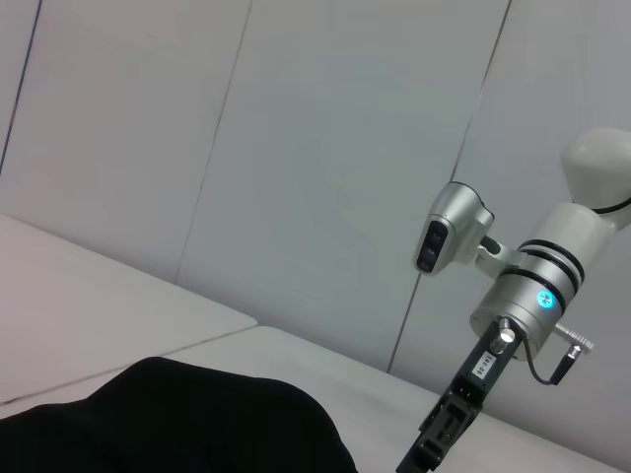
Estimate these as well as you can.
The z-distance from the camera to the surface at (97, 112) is 102.0 cm.
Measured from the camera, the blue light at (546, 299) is 50.8 cm away.
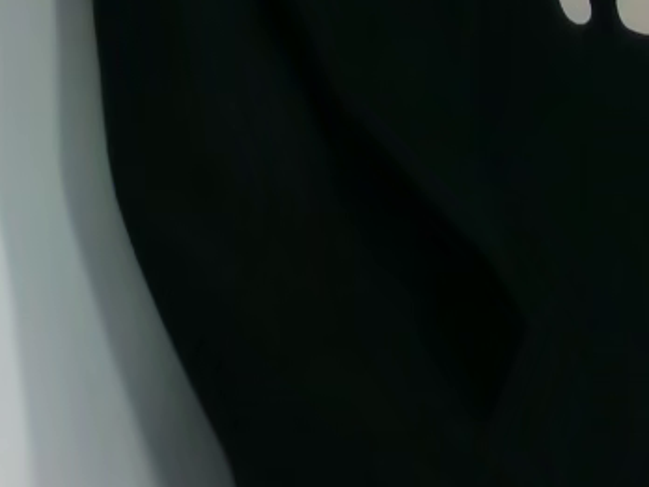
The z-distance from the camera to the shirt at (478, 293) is 23.0 cm.
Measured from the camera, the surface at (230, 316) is 20.1 cm away.
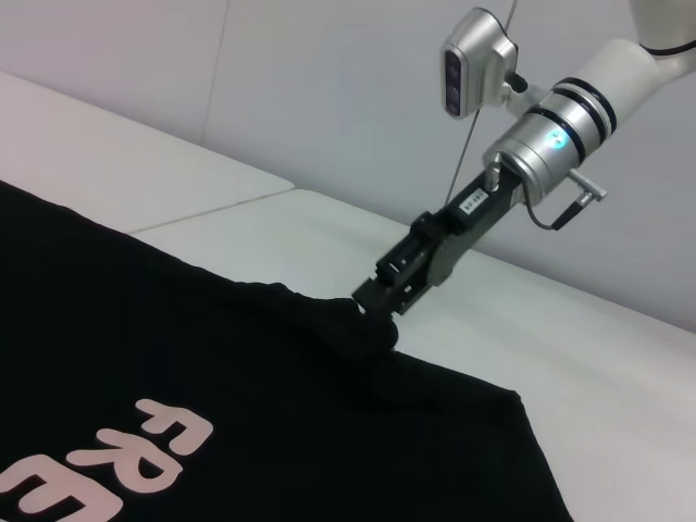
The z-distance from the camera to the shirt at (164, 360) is 41.7 cm.
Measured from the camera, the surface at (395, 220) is 92.8 cm away.
